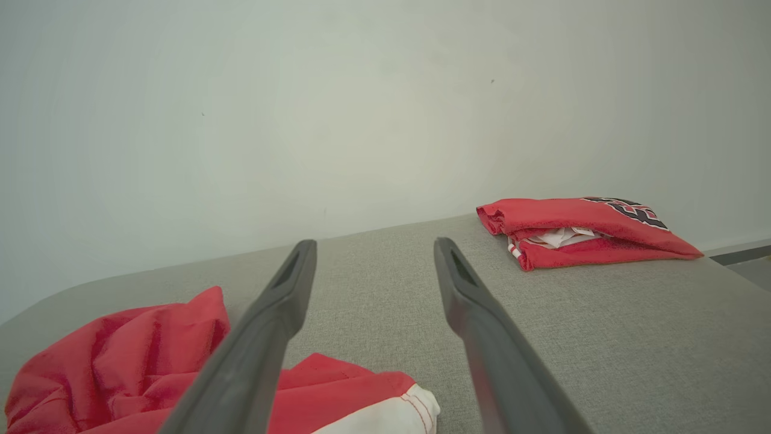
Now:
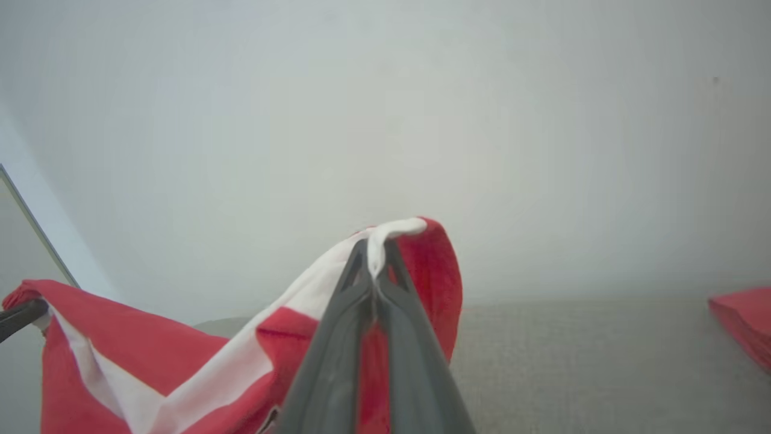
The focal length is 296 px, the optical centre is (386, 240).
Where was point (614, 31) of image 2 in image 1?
[429, 43]
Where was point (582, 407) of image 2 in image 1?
[394, 268]
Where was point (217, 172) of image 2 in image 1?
[80, 130]
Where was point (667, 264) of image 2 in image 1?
[471, 209]
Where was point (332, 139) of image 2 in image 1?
[213, 103]
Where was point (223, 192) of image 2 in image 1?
[88, 152]
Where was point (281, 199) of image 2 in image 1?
[159, 159]
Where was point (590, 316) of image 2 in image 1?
[410, 230]
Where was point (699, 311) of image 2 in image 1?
[469, 221]
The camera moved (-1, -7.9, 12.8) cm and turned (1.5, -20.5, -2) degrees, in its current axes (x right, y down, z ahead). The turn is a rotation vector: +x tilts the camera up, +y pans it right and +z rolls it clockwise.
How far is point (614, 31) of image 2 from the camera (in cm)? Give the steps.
In image 1: (429, 43)
Lens distortion: too large to triangulate
Depth ≈ 35.6 cm
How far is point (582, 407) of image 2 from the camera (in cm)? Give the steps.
In image 1: (394, 268)
Lens distortion: small
Without the rotation = (394, 268) rotated by (-1.5, 20.5, 2) degrees = (505, 281)
Parallax in y = 281 - 407 = -126 px
Pixels from centre = 281 - 240 = 41 px
Depth = (focal length * move down - pixels from centre * move ahead) / parallax = (296 * (-7.9) - 41 * 12.8) / (-126) = (-2338.4 - 524.8) / (-126) = -2863.2 / (-126) = 22.7 cm
